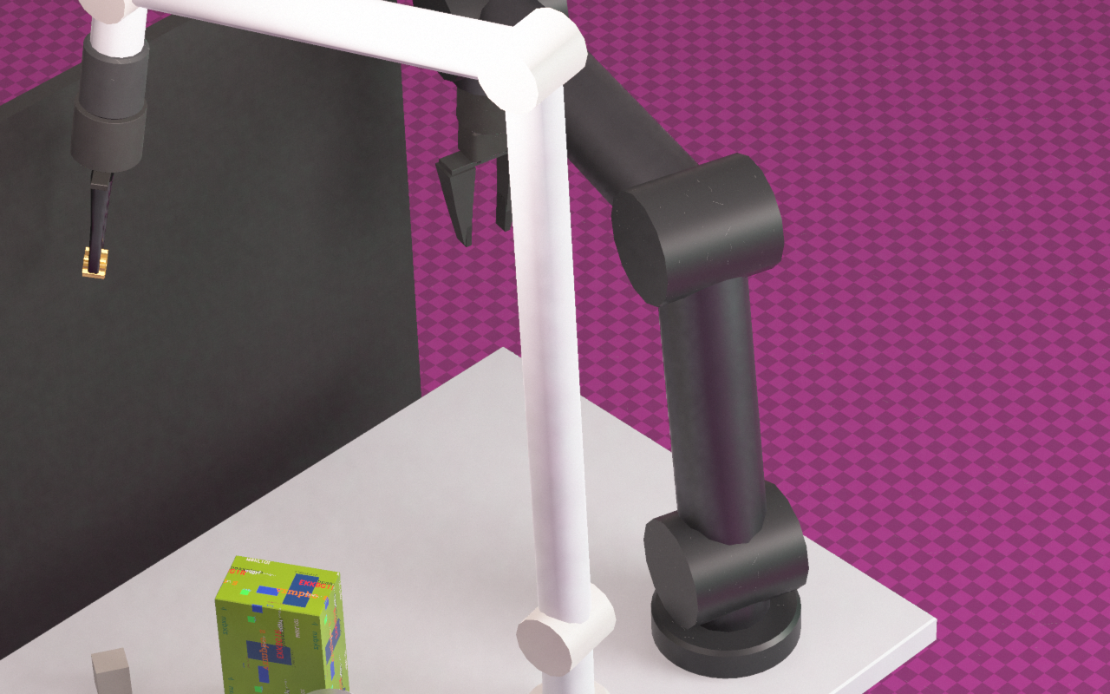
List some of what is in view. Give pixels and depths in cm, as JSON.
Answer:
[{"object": "block", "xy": [111, 672], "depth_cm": 377.5}]

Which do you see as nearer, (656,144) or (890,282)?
(656,144)

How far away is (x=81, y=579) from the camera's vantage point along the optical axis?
4.102 metres

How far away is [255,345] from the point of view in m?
4.134

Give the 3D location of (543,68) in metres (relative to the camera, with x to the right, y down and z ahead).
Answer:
(-0.009, -0.220, 3.261)

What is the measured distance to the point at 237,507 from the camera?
13.872 feet

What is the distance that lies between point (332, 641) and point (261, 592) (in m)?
0.081

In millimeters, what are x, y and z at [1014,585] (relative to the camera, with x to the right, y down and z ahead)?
(565, 293, 5098)

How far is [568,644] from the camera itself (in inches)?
142.68

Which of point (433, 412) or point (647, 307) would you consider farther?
point (647, 307)

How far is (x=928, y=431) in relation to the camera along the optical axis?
533.2cm

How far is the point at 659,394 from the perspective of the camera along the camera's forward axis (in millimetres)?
5406

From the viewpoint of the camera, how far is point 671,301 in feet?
11.788

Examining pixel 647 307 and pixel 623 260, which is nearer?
pixel 623 260

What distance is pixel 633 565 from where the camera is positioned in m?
3.919

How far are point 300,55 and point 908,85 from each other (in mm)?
2089

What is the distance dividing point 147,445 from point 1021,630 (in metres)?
1.379

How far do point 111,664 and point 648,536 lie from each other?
1.653 feet
